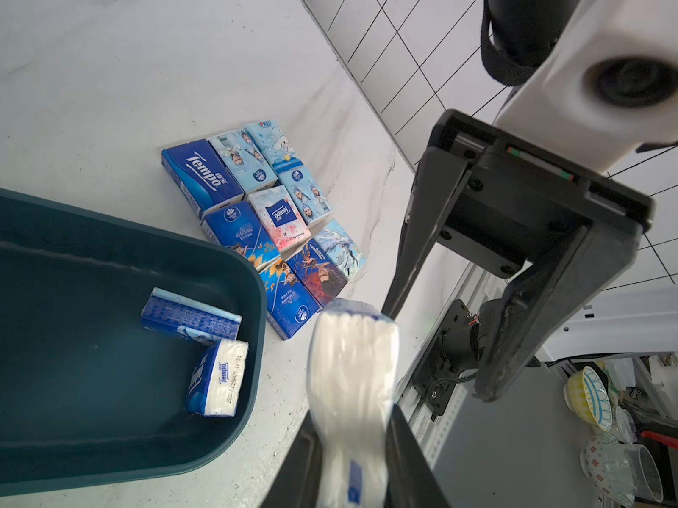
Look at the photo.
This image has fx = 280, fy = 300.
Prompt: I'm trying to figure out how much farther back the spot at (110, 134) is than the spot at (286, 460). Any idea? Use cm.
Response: 23.5 centimeters

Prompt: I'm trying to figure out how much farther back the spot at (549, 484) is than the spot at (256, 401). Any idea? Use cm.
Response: 23.1 centimeters

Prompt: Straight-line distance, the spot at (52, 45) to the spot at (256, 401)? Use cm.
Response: 40.3 centimeters

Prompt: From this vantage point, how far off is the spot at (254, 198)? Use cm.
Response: 34.5 centimeters

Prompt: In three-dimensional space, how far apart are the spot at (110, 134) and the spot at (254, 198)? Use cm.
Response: 15.4 centimeters

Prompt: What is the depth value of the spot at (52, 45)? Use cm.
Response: 30.2 centimeters

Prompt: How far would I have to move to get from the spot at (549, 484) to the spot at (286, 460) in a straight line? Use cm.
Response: 71.5 centimeters

